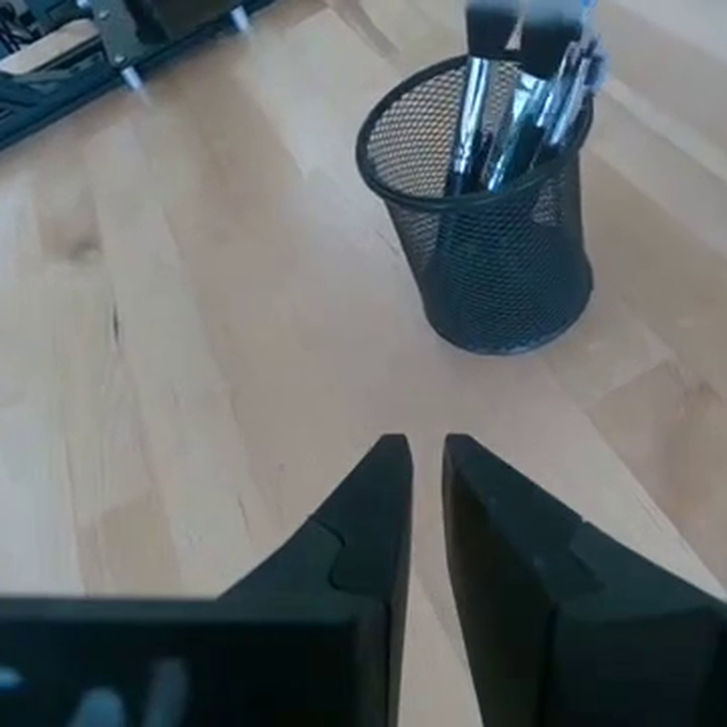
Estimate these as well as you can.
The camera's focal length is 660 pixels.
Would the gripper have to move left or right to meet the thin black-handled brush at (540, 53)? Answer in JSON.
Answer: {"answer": "right"}
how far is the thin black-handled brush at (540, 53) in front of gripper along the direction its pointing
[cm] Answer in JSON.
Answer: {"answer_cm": 17.5}
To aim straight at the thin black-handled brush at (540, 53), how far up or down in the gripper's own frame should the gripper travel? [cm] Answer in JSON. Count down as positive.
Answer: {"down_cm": -7.8}
